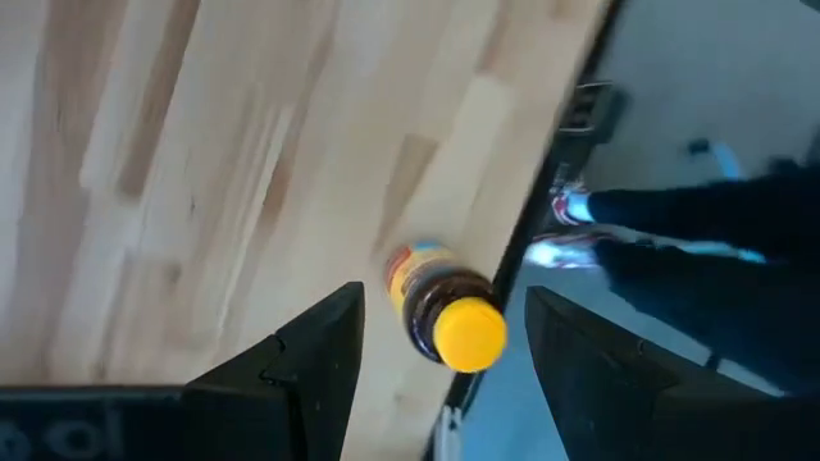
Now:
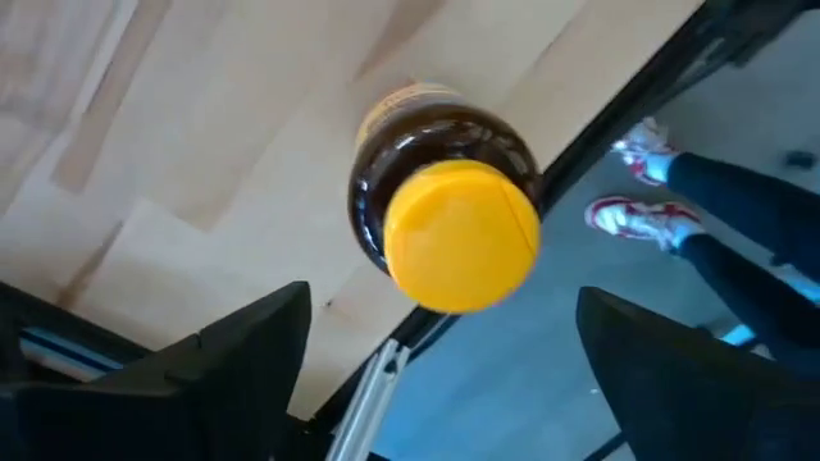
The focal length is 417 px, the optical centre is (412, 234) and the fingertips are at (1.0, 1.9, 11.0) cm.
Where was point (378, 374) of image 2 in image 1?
[445, 434]
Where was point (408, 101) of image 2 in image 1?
[418, 272]
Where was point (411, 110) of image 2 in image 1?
[425, 279]
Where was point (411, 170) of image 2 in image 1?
[436, 309]
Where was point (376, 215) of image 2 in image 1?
[426, 335]
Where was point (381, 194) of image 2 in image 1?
[425, 324]
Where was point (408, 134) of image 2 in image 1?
[428, 291]
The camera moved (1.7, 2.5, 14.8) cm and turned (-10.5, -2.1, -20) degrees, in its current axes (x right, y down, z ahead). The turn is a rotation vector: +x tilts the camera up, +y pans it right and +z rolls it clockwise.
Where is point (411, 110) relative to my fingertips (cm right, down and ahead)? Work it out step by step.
Match in image 1: (425, 279)
Lens distortion: small
Without the rotation = (425, 279) rotated by (10.5, 2.1, 20) degrees = (437, 208)
Disparity in y = 208 - 110 = 98 px
Pixels from centre = 208 - 234 = -26 px
Depth = (focal length * move down - pixels from centre * move ahead) / disparity = (417 * 2.5 - (-26) * 14.8) / 98 = (1042.5 - (-384.8)) / 98 = 1427.3 / 98 = 14.6 cm
Right of the camera = (x - centre x) * depth / focal length = (411 - 412) * 14.6 / 417 = 0.0 cm
Down from the camera = (y - centre y) * depth / focal length = (110 - 234) * 14.6 / 417 = -4.3 cm
From the fingertips = (right, down, depth) - fingertips = (0.0, -4.3, 14.6) - (1.0, 1.9, 11.0) = (-1.0, -6.2, 3.6) cm
If I closed now, would that point be between the fingertips? no
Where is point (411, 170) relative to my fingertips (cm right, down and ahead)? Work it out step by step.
Match in image 1: (436, 309)
Lens distortion: small
Without the rotation = (436, 309) rotated by (10.5, 2.1, 20) degrees = (437, 240)
Disparity in y = 240 - 170 = 70 px
Pixels from centre = 240 - 234 = 6 px
Depth = (focal length * move down - pixels from centre * move ahead) / disparity = (417 * 2.5 - 6 * 14.8) / 70 = (1042.5 - 88.8) / 70 = 953.7 / 70 = 13.6 cm
Right of the camera = (x - centre x) * depth / focal length = (411 - 412) * 13.6 / 417 = 0.0 cm
Down from the camera = (y - centre y) * depth / focal length = (170 - 234) * 13.6 / 417 = -2.1 cm
From the fingertips = (right, down, depth) - fingertips = (0.0, -2.1, 13.6) - (1.0, 1.9, 11.0) = (-1.0, -4.0, 2.6) cm
If I closed now, would that point be between the fingertips? no
